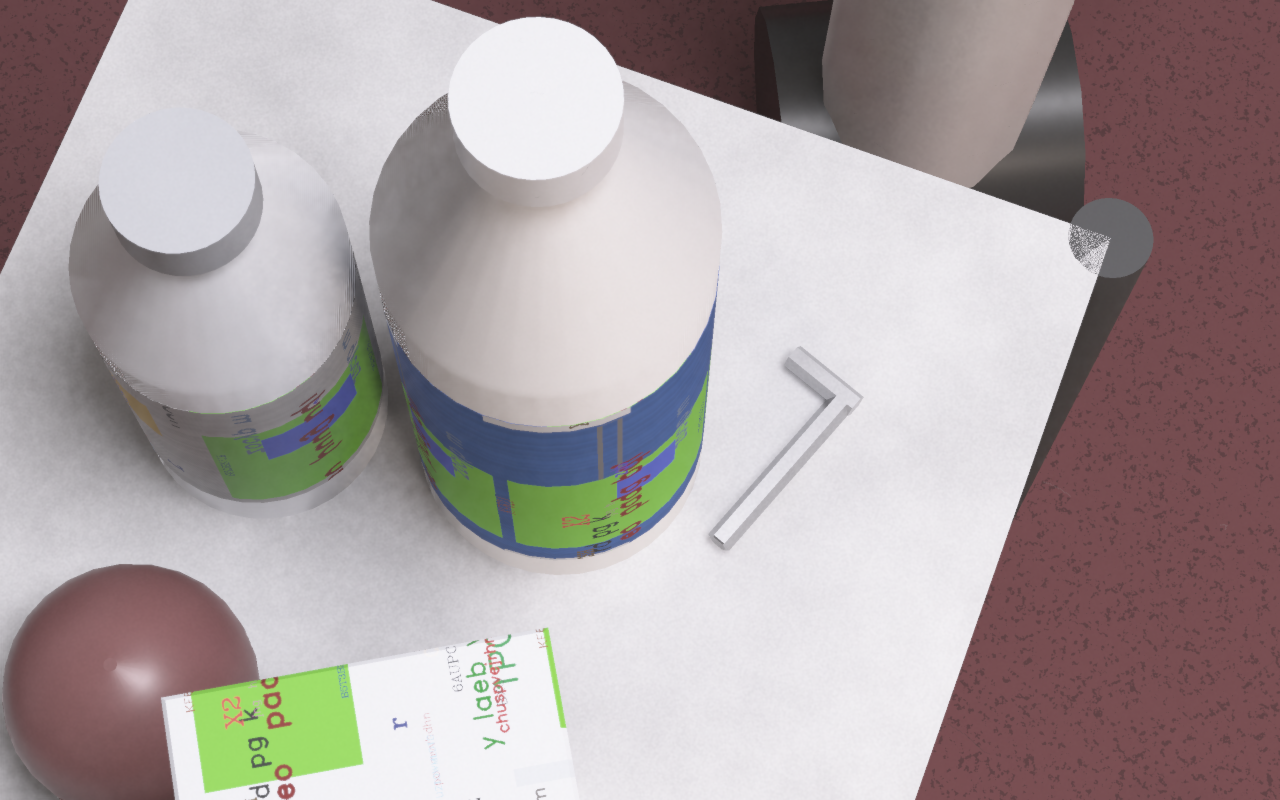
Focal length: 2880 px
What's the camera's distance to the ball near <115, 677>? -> approximately 0.616 m
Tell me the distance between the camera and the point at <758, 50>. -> approximately 1.115 m
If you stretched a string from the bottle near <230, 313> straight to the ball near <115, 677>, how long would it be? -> approximately 0.093 m
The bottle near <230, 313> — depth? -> approximately 0.574 m
